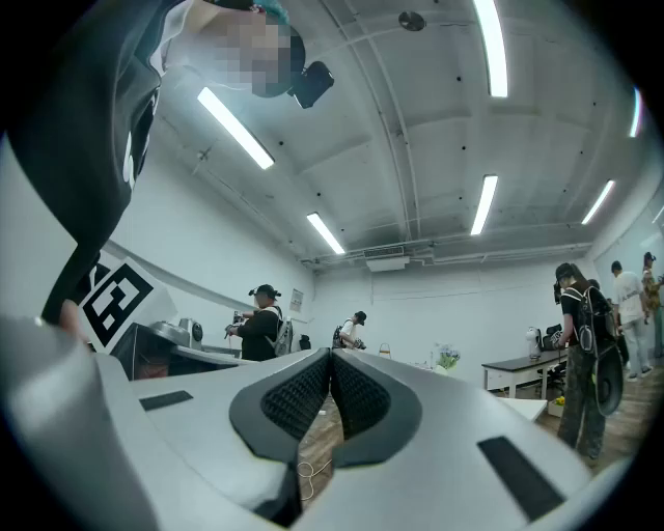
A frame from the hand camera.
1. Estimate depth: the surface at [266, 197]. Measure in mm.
Around 2667 millimeters.
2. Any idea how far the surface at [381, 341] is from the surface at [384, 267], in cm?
Around 174.1 centimeters.
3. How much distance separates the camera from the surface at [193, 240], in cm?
Around 190.6 centimeters.
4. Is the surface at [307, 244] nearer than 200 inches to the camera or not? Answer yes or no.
Yes.
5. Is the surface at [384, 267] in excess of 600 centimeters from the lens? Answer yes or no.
No.
